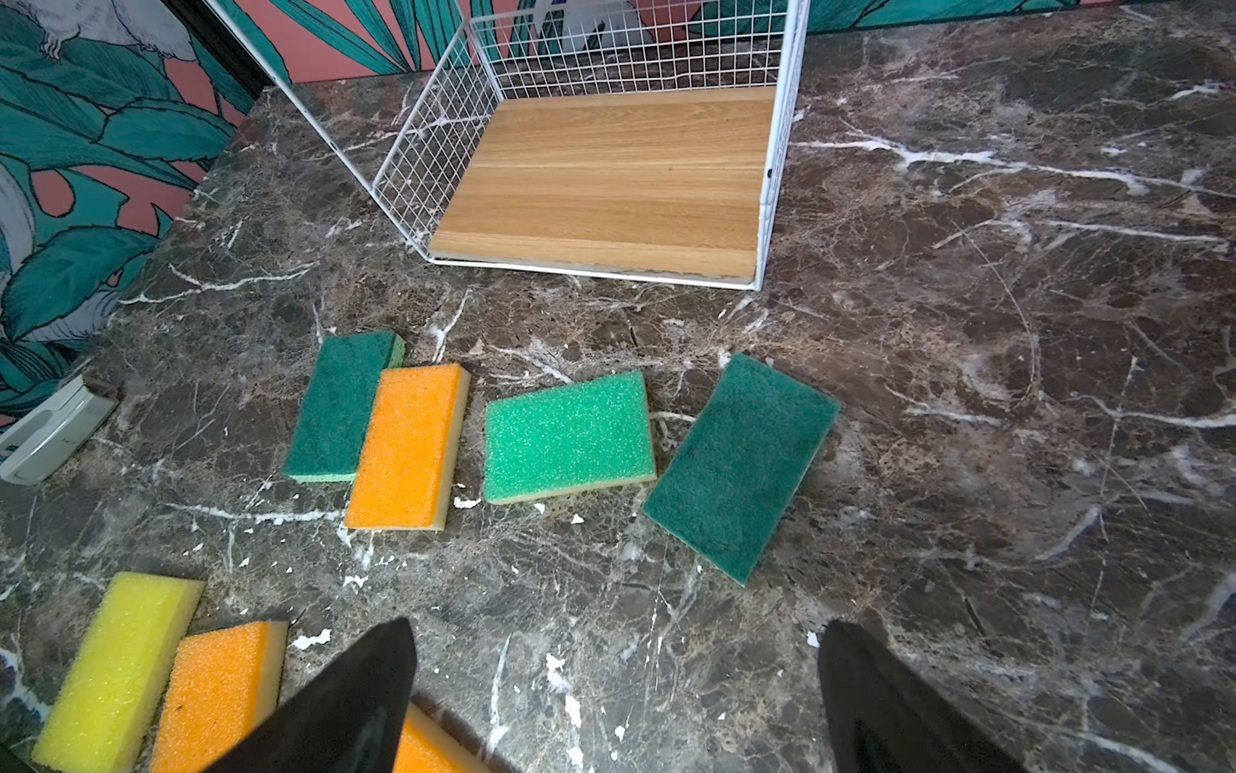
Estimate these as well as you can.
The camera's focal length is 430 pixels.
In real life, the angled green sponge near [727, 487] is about 113 millimetres long.
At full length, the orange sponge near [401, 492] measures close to 115 millimetres.
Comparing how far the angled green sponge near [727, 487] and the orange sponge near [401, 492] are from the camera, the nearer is the angled green sponge.
